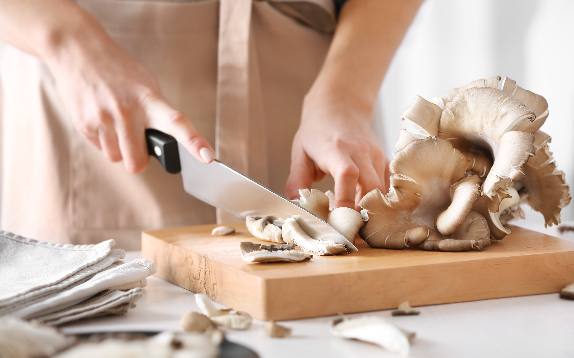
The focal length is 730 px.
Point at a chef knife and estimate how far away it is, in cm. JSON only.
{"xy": [233, 187], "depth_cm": 64.4}
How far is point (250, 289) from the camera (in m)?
0.477
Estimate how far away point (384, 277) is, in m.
0.487
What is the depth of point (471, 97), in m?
0.536
